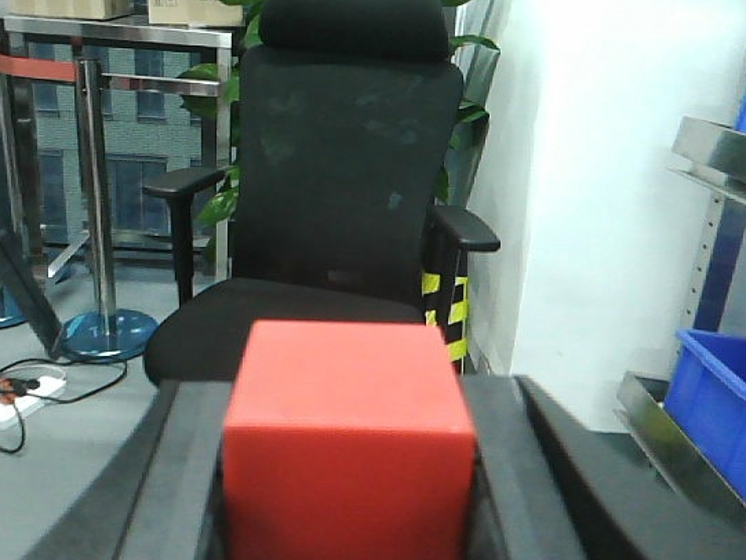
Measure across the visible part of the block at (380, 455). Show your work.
Physical size ≈ 3.0 cm
Endpoints: (221, 455), (475, 455)
Apparent size = 475 − 221 = 254 px
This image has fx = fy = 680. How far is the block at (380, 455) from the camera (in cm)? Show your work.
Distance from the camera = focal length × physical size / apparent size = 680 × 3.0 / 254 = 8.0 cm
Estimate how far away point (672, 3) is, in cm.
133.6
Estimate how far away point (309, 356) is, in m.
0.091
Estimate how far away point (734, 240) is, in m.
1.367
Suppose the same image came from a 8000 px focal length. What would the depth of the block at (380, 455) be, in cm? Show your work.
Distance from the camera = focal length × physical size / apparent size = 8000 × 3.0 / 254 = 94.5 cm
